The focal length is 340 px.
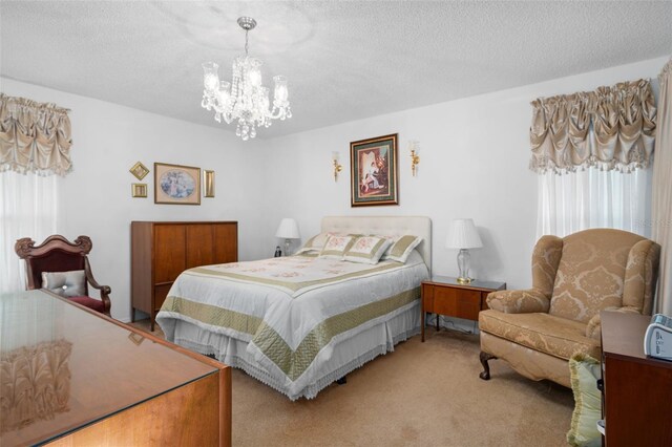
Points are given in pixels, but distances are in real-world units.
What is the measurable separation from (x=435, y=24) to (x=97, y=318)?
251 centimetres

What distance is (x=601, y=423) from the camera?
1.50 m

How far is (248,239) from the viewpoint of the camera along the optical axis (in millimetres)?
5453

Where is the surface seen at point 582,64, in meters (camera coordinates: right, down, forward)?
(2.08, -1.34, 2.91)

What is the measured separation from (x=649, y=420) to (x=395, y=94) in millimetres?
3242

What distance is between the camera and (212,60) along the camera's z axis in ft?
9.25

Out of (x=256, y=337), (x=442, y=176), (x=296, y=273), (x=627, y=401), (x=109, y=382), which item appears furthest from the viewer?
(x=442, y=176)

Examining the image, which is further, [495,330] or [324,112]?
[324,112]

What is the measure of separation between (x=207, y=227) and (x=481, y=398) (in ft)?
11.3

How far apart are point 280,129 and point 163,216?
2.03 m

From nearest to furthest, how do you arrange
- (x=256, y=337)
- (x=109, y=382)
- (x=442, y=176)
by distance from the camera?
(x=109, y=382) < (x=256, y=337) < (x=442, y=176)

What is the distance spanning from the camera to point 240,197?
17.6ft

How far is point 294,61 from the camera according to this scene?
9.34 feet

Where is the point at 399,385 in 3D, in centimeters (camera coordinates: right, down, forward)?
(47, 120, 255)

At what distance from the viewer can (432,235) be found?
403 cm

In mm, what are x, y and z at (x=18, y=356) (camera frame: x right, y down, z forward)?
(-824, 345, 895)

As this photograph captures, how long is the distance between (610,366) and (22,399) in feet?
5.81

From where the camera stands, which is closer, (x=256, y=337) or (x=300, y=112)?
(x=256, y=337)

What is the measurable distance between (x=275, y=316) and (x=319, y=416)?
68cm

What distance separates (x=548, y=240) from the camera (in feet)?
9.61

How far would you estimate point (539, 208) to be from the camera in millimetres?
3305

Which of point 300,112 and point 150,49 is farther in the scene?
point 300,112

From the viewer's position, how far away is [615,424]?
1.28 m
